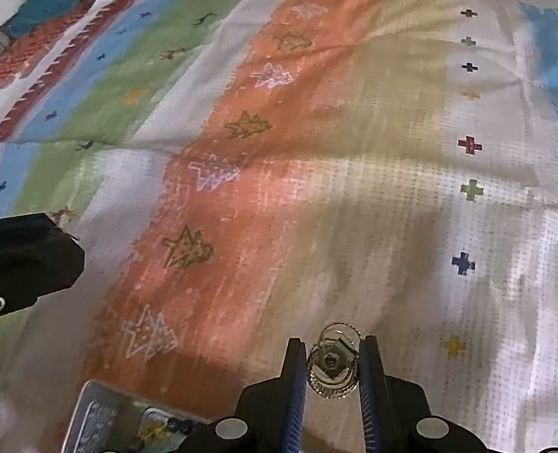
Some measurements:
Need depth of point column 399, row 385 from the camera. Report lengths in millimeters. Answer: ~93mm
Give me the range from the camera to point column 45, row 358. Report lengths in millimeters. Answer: ~247mm
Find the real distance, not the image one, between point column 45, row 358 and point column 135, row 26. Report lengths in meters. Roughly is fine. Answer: ~0.47m
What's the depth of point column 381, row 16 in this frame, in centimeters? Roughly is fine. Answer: ~42cm
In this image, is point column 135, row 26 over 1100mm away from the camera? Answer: Nope
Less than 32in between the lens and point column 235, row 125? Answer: Yep
